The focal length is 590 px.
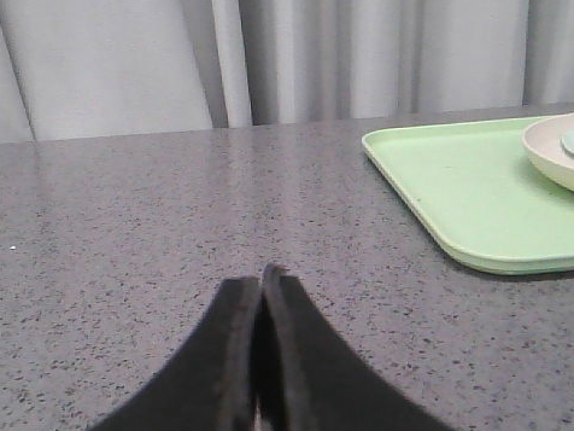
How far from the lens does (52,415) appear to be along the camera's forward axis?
241 millimetres

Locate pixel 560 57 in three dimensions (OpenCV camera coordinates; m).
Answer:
(0.303, -0.176, 0.667)

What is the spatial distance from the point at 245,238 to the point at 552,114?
0.419 meters

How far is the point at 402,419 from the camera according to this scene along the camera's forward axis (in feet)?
0.234

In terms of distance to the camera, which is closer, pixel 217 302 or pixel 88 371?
pixel 217 302

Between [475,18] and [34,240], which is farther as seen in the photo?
[475,18]

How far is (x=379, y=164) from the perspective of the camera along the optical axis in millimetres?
478

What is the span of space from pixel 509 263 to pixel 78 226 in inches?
11.10

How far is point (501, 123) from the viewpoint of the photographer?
1.866 feet

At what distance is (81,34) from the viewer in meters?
0.592

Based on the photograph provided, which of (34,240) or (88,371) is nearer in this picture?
(88,371)

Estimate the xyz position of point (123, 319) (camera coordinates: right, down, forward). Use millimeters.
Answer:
(-83, 53, 303)

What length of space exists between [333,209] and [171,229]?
0.377 feet

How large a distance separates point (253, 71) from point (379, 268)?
0.366 meters

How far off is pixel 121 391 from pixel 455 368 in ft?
0.462

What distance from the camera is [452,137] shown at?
0.564 m

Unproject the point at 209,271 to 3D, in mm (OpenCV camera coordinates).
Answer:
(-46, 32, 347)

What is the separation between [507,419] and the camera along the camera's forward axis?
232 millimetres

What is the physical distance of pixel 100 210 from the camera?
0.441 metres

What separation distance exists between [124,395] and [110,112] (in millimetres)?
441

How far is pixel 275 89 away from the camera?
0.654 meters

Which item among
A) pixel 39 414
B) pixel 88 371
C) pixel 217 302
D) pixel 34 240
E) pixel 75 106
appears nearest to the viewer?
pixel 217 302

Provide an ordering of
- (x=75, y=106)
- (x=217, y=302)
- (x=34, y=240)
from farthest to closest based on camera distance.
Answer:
(x=75, y=106), (x=34, y=240), (x=217, y=302)
